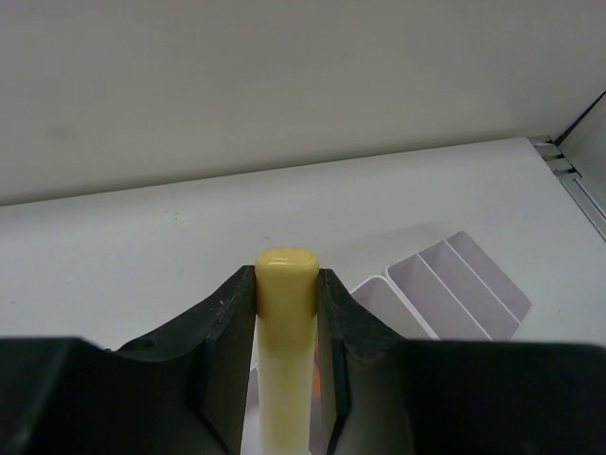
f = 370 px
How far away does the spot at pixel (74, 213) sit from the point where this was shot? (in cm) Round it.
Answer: 38cm
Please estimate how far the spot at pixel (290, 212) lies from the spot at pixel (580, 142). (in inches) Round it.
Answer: 20in
